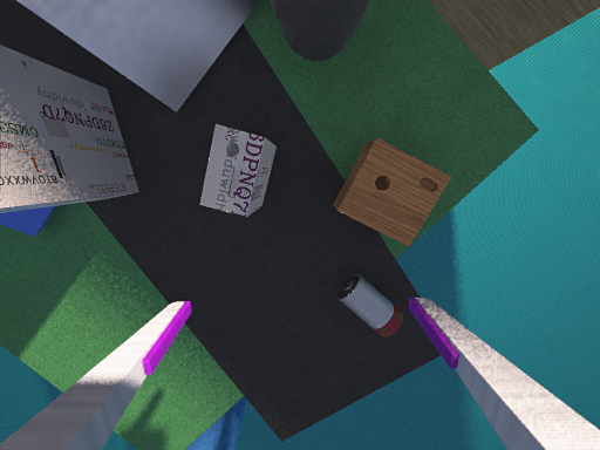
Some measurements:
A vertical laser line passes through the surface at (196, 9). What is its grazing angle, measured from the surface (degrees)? 39 degrees
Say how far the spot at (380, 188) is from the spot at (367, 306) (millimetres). 114mm
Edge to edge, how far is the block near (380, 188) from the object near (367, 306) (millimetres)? 50mm
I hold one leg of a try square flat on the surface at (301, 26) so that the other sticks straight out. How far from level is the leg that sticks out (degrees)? 3 degrees
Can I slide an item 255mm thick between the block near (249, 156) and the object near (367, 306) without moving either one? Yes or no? no
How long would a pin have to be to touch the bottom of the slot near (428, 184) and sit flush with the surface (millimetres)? 6mm
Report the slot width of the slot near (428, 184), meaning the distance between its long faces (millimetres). 9mm
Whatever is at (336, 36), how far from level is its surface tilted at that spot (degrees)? 85 degrees
